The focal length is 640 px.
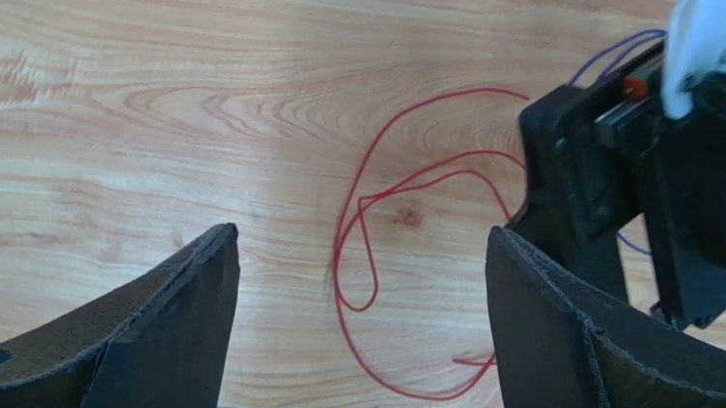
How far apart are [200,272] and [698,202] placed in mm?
157

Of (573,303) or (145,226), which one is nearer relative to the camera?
(573,303)

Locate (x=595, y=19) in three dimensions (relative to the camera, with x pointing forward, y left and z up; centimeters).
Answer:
(39.4, -14.7, 11.8)

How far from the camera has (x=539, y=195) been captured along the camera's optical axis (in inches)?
8.62

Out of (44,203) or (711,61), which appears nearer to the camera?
(711,61)

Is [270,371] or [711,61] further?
[270,371]

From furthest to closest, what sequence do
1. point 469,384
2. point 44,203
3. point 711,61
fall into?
point 469,384
point 44,203
point 711,61

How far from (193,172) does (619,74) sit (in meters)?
0.242

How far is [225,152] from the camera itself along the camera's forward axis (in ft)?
1.187

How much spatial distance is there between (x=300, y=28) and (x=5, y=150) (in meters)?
0.177

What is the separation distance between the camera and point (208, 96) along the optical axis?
36.1 centimetres

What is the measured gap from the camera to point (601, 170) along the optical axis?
7.90 inches

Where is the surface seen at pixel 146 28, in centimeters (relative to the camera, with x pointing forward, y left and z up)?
(35.6, 12.4, 10.0)

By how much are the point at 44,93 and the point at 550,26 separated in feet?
0.990

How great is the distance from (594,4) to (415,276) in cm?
20.6

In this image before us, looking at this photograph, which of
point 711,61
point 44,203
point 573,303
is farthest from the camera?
point 44,203

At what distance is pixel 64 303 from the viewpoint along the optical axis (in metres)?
0.349

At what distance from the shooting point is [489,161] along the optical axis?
1.256ft

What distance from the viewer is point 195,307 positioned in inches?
4.37

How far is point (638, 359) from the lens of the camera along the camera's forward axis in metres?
0.076

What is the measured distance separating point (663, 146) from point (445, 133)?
0.645 ft

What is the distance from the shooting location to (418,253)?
376mm

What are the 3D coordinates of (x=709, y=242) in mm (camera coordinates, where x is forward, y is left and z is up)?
(198, -108, -12)
